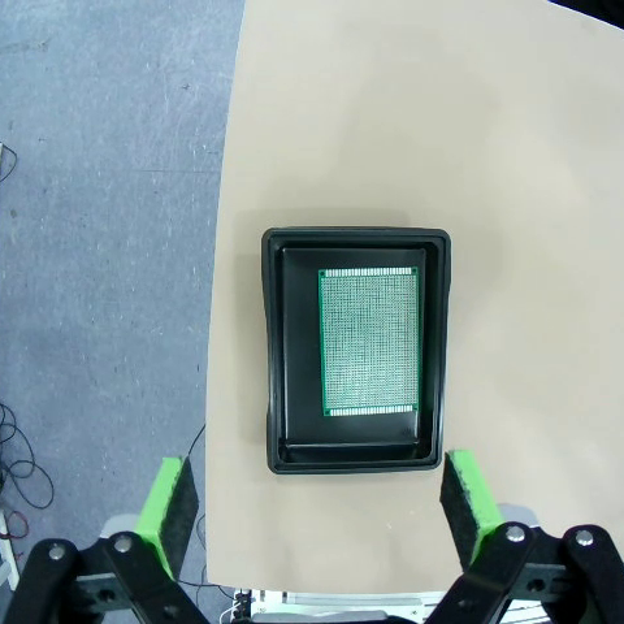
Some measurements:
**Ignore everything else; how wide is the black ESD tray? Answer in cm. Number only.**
13.3

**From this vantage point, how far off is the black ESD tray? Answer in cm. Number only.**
38.1

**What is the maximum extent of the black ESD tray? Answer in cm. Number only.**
18.8

